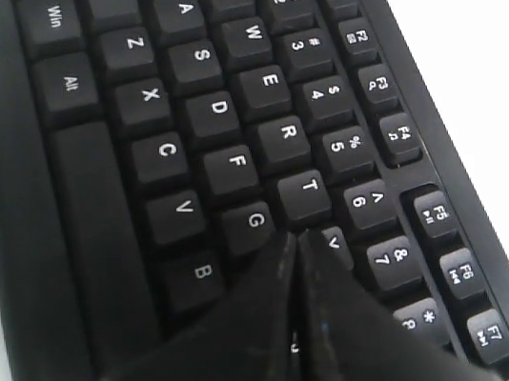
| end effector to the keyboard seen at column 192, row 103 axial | 4.4 cm |
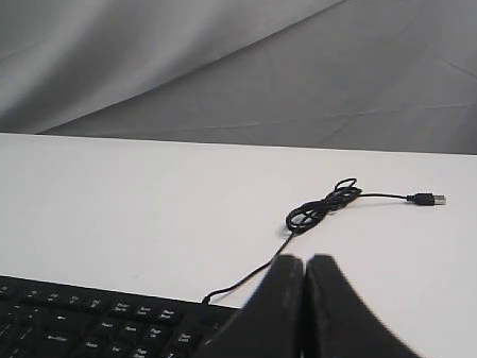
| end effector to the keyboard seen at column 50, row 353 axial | 19.9 cm |
